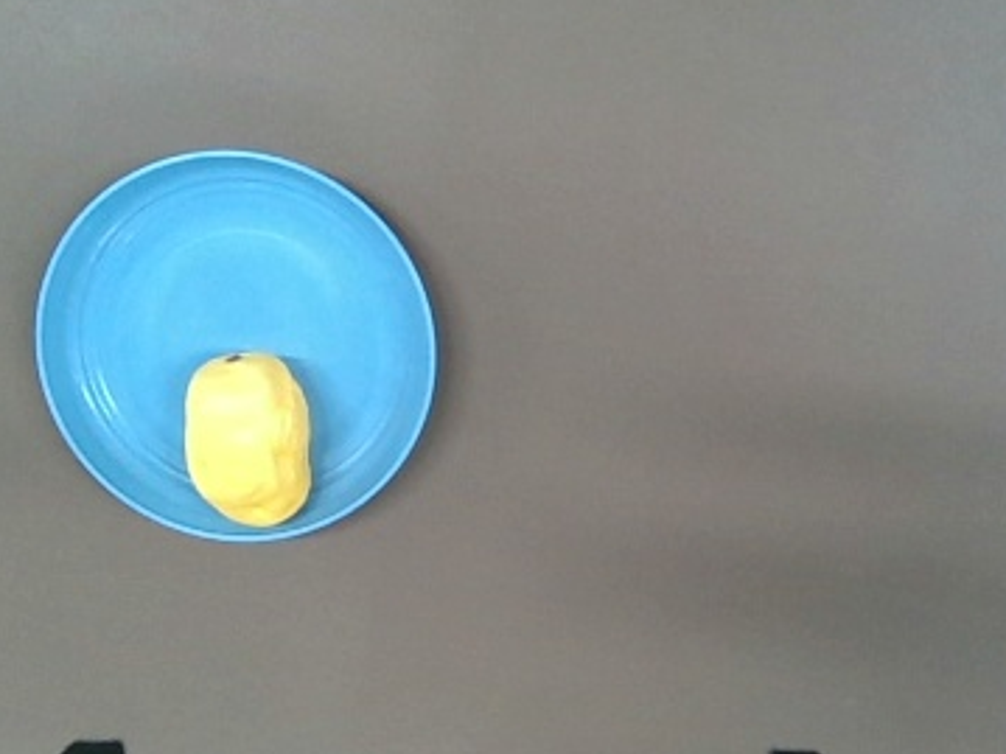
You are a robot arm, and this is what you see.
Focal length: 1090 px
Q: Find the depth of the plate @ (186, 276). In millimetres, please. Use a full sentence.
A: The estimated depth of the plate @ (186, 276) from the camera is 548 millimetres.
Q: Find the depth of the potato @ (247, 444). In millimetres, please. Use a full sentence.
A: The estimated depth of the potato @ (247, 444) from the camera is 520 millimetres.
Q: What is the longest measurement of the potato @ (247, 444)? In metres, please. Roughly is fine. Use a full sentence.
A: The longest side of the potato @ (247, 444) is approximately 0.09 metres.
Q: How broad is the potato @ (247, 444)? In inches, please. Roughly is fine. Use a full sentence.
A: Width-wise, the potato @ (247, 444) comes in at 2 inches.
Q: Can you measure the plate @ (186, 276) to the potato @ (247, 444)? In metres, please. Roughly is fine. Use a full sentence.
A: The straight-line distance between the plate @ (186, 276) and the potato @ (247, 444) is 0.10 metres.
